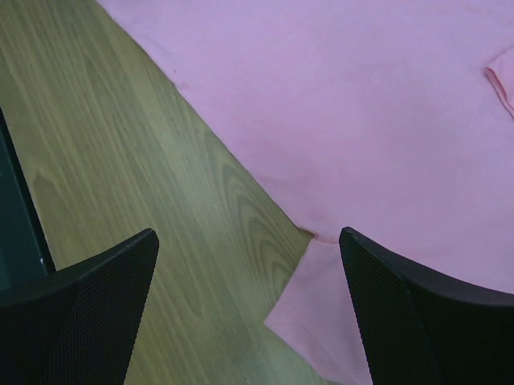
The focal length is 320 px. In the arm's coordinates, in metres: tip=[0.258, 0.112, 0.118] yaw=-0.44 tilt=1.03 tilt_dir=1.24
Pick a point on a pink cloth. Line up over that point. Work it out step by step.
Pink cloth: at (359, 107)
Spot straight below the gripper: (276, 238)
Offset right in the image ≈ 0.070 m
Offset up in the image ≈ 0.102 m
Image right, in the arm's axes = (cos(yaw), sin(yaw)) = (cos(-0.44), sin(-0.44)) = (0.905, -0.426)
Image up, in the arm's axes = (-sin(yaw), cos(yaw)) = (0.426, 0.905)
Move = offset right · image right + offset up · image up = 0.070 · (0.905, -0.426) + 0.102 · (0.426, 0.905) = (0.107, 0.062) m
Goal = tip + move = (0.258, 0.112) + (0.107, 0.062) = (0.365, 0.174) m
Length of the move = √(0.107² + 0.062²) = 0.124 m
Lined up before the move (within 0.02 m)? 0.124 ≥ 0.02, so no
